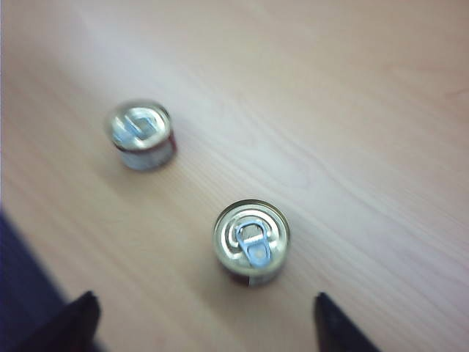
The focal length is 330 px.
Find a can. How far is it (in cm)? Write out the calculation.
Pixel: (251, 231)
Edge pixels: (223, 266), (282, 214)
Size in the image = √((282 - 223)² + (266 - 214)²) = 79 px
Real size ≈ 5.5 cm
Depth = focal length × real size / size in the image = 330 × 5.5 / 79 = 23.0 cm
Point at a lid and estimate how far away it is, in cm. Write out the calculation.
Pixel: (139, 125)
Edge pixels: (108, 125), (170, 125)
Size in the image = 170 - 108 = 62 px
Real size ≈ 5.3 cm
Depth = focal length × real size / size in the image = 330 × 5.3 / 62 = 28.2 cm
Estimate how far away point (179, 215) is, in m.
0.28
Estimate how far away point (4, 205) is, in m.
0.29
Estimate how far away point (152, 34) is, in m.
0.43
